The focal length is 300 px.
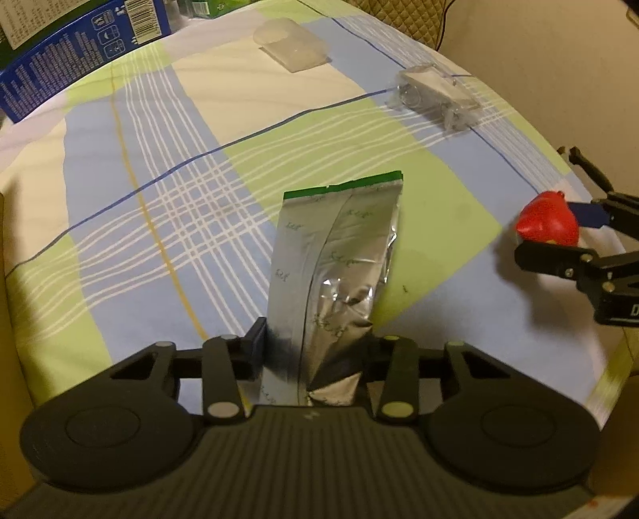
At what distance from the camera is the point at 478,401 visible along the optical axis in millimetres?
56

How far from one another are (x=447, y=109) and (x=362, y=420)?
0.252 m

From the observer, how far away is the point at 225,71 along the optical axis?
0.257 meters

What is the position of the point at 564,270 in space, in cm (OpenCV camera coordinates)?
(13.9, 1.0, 11.9)

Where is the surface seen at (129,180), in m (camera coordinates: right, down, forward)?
(-0.146, -0.058, 0.203)

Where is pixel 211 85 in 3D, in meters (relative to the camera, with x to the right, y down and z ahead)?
(-0.097, -0.164, 0.247)

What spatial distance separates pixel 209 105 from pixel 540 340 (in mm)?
337

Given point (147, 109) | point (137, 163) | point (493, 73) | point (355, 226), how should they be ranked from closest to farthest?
point (355, 226), point (137, 163), point (147, 109), point (493, 73)

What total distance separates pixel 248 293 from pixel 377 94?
217mm

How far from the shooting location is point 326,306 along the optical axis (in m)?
0.117

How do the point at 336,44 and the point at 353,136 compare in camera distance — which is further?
the point at 336,44

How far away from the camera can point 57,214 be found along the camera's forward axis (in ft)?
0.616

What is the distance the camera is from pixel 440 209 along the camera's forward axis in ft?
0.679

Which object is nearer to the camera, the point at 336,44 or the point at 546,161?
the point at 546,161

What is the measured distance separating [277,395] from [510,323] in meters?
0.163

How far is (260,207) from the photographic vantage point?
20.0 centimetres

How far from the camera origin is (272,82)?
0.250 m

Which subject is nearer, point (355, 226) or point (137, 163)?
point (355, 226)

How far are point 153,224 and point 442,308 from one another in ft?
0.669

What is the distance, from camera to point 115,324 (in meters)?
0.160

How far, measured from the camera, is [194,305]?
0.170 meters

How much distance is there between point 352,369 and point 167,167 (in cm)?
19.8

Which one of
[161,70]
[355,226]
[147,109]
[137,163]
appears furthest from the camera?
[161,70]
